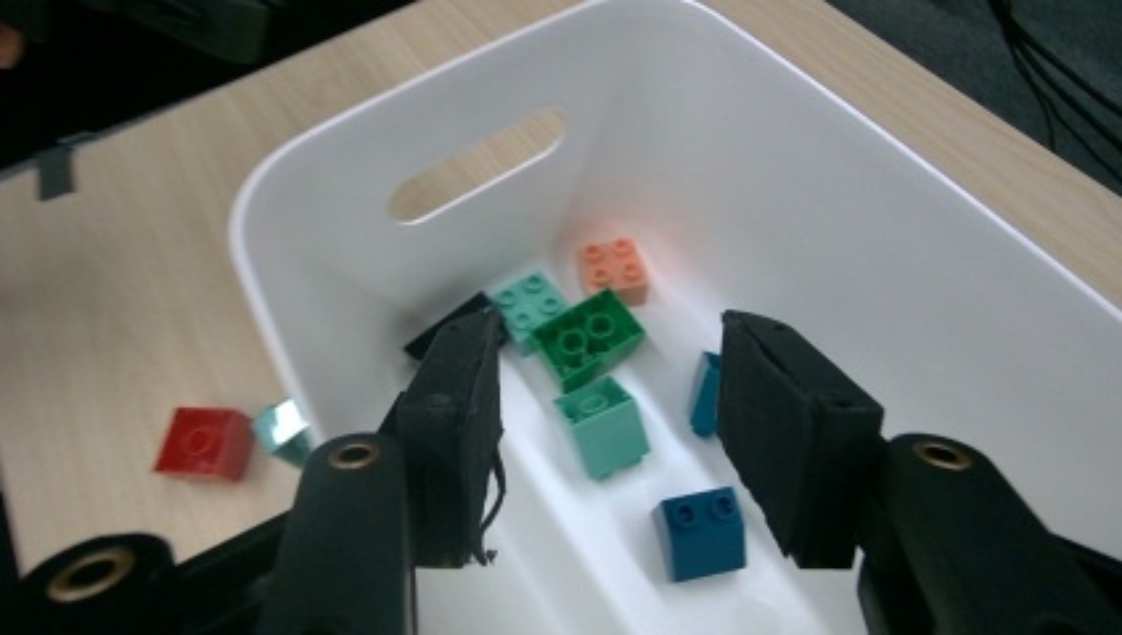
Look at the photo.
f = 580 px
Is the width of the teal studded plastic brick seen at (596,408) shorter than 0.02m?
No
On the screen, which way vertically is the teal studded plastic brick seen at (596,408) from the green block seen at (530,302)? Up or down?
Down
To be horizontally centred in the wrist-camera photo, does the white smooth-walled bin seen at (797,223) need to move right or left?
Left
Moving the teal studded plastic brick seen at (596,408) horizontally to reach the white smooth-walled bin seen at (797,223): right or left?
Right
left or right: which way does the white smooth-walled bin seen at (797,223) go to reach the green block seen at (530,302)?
Left
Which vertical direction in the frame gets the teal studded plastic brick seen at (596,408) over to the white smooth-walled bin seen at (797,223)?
Up
